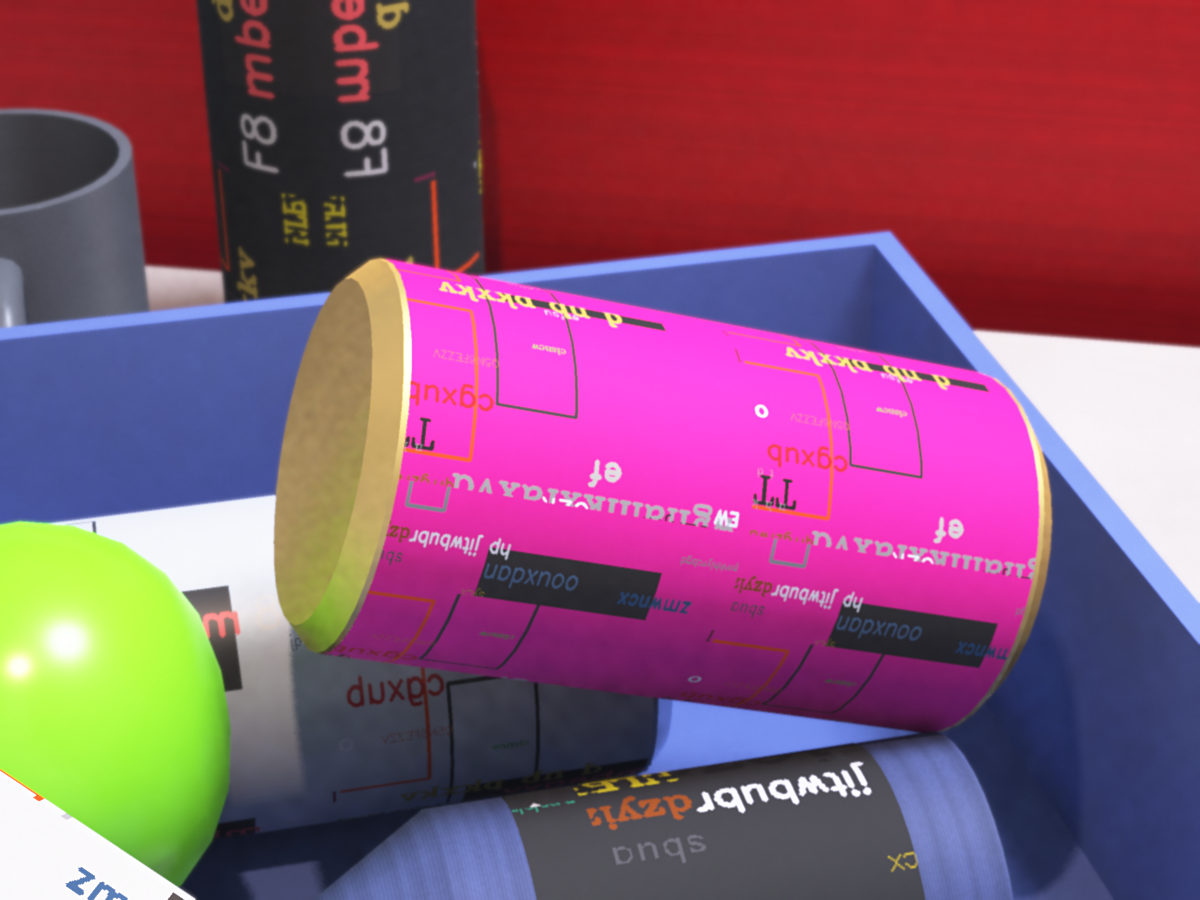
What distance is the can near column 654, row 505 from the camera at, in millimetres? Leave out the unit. 380
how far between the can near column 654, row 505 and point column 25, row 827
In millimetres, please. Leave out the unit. 130
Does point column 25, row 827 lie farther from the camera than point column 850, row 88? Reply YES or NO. NO.
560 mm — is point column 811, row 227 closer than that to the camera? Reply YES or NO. NO.
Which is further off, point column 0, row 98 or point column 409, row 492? point column 0, row 98
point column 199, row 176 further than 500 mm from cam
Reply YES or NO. YES.
